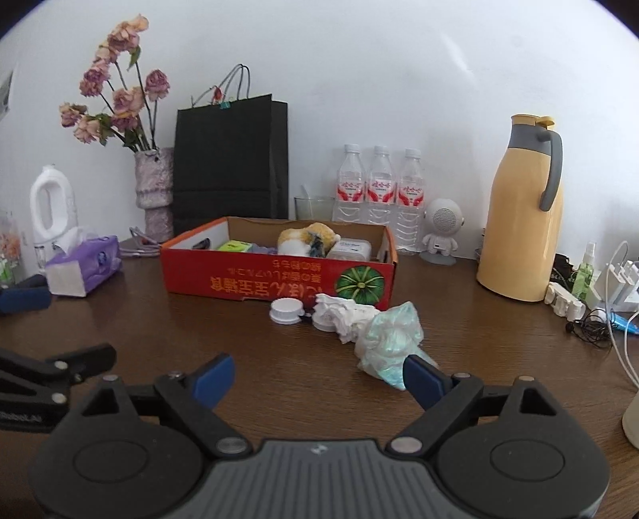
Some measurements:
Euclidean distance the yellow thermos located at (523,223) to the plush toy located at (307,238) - 35.6 cm
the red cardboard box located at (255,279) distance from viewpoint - 36.5 cm
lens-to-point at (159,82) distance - 44.2 cm
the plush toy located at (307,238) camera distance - 49.4 cm
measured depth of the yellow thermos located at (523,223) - 37.3 cm
